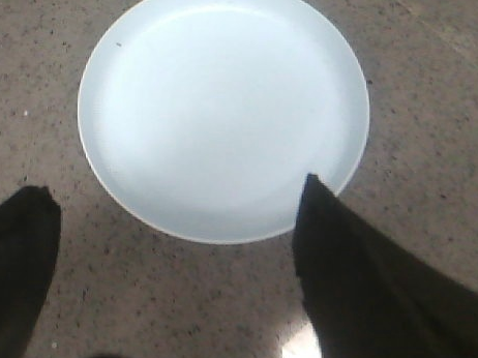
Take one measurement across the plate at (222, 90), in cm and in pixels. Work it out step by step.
Physical span ≈ 18.0 cm
Edge pixels: (112, 195), (331, 24)
Apparent span = √((331 - 112)² + (195 - 24)²) = 278 px
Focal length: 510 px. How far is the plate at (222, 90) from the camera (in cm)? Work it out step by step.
Distance from the camera = focal length × physical span / apparent span = 510 × 18.0 / 278 = 33.0 cm
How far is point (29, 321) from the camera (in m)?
0.102
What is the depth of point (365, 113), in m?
0.315
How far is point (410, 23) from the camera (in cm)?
35.8
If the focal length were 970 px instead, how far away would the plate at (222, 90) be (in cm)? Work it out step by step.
Distance from the camera = focal length × physical span / apparent span = 970 × 18.0 / 278 = 62.8 cm
